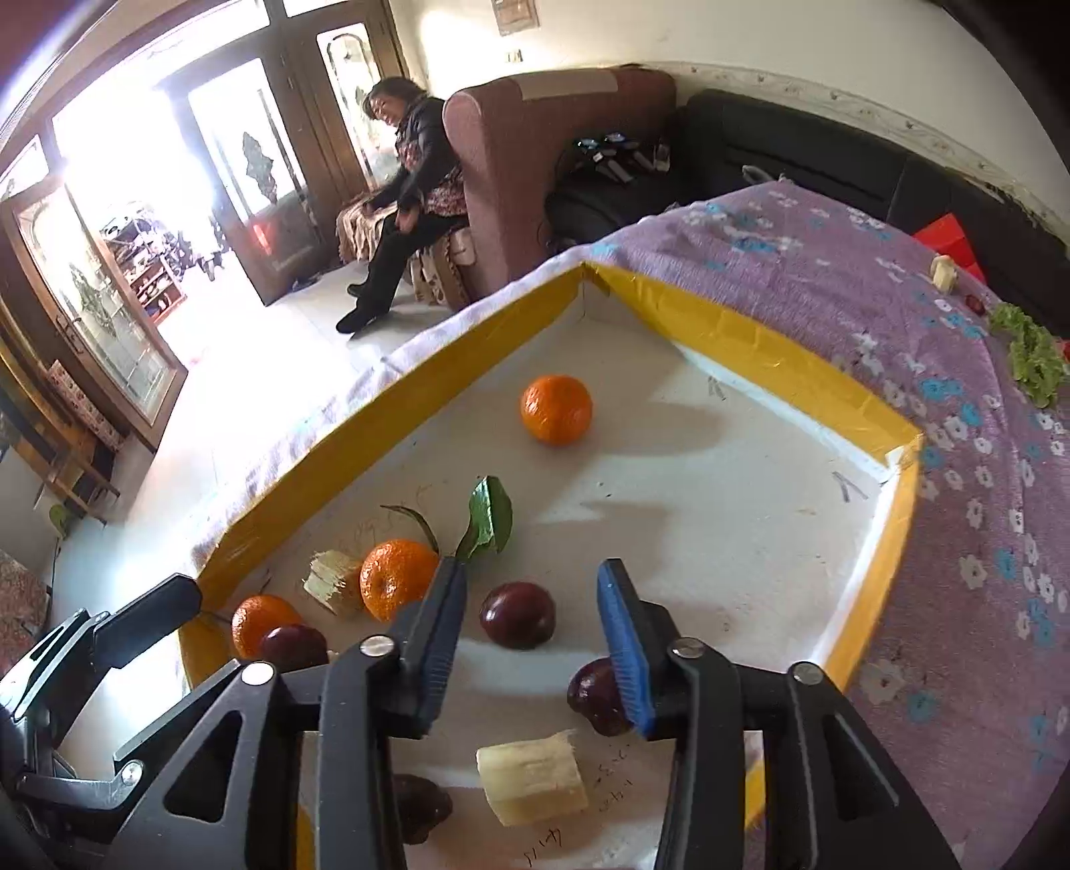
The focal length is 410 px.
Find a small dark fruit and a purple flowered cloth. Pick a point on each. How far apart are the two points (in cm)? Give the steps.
Small dark fruit: pixel (518, 618), depth ≈ 13.8 cm
Purple flowered cloth: pixel (808, 251), depth ≈ 29.8 cm
Offset in the image plane ≈ 38.5 cm
Depth offset = 29.8 - 13.8 = 16.0 cm
Straight-line distance = √(offset in the image plane² + depth offset²) = √(38.5² + 16.0²) = 41.7 cm
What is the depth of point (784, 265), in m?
0.28
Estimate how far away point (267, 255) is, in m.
2.14
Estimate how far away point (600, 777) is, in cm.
11.6
